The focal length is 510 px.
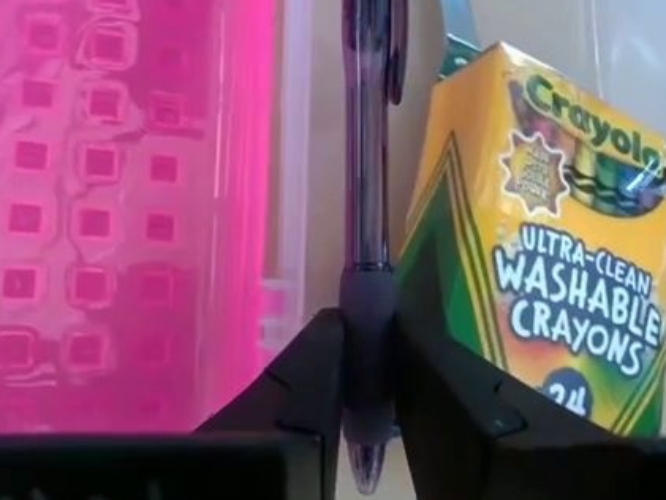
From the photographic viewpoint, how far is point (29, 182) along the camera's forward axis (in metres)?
0.137

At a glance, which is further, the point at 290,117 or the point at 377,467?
the point at 290,117

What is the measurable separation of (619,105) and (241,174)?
5.85 inches

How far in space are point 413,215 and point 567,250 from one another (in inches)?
1.55

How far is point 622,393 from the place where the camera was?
0.127m

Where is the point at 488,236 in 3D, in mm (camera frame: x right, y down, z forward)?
(36, -3, 120)

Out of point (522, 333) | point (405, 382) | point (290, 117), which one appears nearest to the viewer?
point (405, 382)

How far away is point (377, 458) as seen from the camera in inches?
3.97

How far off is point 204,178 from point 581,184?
0.104 m

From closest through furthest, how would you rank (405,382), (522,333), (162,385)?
(405,382), (522,333), (162,385)

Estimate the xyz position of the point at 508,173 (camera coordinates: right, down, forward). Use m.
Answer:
(0.043, -0.019, 0.126)

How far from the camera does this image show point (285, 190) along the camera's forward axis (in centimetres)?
15.7

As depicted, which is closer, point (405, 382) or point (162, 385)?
point (405, 382)

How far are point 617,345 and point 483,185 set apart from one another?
0.173 feet

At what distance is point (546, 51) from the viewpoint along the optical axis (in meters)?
0.191

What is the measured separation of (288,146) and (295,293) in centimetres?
4.6

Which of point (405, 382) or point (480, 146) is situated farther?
point (480, 146)

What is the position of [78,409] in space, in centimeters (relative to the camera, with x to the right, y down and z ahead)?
(-6.8, 4.2, 13.3)

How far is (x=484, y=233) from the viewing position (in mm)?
120

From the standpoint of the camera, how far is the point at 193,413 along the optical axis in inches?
5.57

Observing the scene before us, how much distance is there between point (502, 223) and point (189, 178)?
8.8 centimetres

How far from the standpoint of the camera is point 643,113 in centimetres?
20.2

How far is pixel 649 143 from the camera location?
14.8 cm
